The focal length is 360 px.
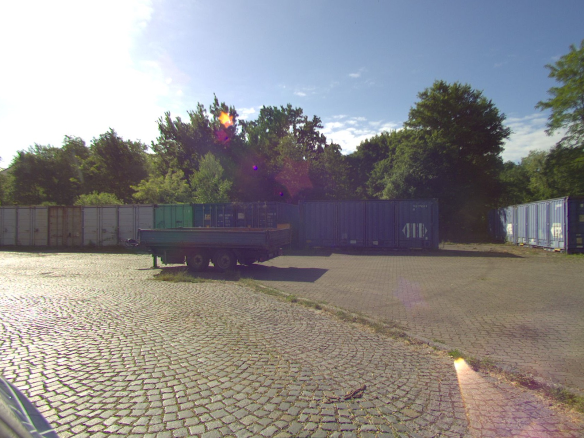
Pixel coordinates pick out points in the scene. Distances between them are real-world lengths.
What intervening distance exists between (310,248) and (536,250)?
10750 millimetres

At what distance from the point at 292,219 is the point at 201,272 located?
35.7ft

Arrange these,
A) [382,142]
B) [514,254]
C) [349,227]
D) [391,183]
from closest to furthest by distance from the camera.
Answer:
[514,254]
[349,227]
[391,183]
[382,142]

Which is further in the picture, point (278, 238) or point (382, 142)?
point (382, 142)

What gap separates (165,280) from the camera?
33.9 feet

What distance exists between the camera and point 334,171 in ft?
147

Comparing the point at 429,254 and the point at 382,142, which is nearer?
the point at 429,254

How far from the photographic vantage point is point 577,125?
29307mm

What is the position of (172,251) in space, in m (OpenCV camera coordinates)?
(-4.13, 1.10, 12.84)

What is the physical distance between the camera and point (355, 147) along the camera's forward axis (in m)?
69.0

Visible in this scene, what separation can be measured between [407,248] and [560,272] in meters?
8.22

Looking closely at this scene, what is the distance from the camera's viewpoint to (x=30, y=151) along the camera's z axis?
52.5m

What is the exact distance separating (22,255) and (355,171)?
60491 millimetres

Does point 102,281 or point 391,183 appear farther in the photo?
point 391,183

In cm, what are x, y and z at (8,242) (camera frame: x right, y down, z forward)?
(-1787, 147, 2374)

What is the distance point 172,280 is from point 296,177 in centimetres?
3350

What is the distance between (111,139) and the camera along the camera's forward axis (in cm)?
4490

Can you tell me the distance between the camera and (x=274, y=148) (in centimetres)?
4404

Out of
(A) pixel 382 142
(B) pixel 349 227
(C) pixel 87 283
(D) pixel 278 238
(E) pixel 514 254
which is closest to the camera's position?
(C) pixel 87 283

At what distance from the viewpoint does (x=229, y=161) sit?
44.2 m

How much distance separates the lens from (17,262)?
51.7 ft

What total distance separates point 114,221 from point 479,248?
2091cm

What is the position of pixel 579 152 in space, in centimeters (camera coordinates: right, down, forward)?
(2174, -491, 2663)
